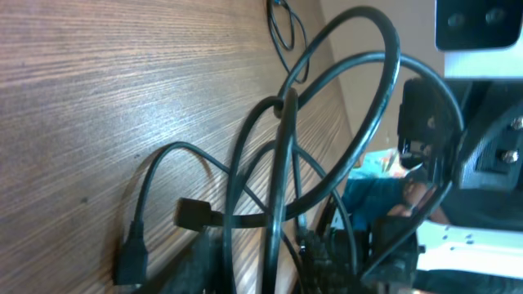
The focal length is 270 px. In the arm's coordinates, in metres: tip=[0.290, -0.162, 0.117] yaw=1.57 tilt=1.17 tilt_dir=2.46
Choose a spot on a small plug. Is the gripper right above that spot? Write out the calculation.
Small plug: at (131, 266)
Where the gripper would land: (83, 239)
Gap right in the image ~ 0.030 m
Gap up in the image ~ -0.018 m
Image right, in the arm's axes = (cos(yaw), sin(yaw)) = (cos(1.57), sin(1.57)) = (0.001, 1.000)
Image up, in the arm's axes = (-sin(yaw), cos(yaw)) = (-1.000, 0.001)
Move = gap right * image right + gap up * image up = 0.030 * (0.001, 1.000) + (-0.018) * (-1.000, 0.001) = (0.018, 0.030) m
Target = tip + move = (0.290, -0.162) + (0.018, 0.030) = (0.308, -0.132) m
Distance to move = sqrt(0.018**2 + 0.030**2) = 0.035 m
Lined up (within 0.02 m)? 0.035 >= 0.02, so no
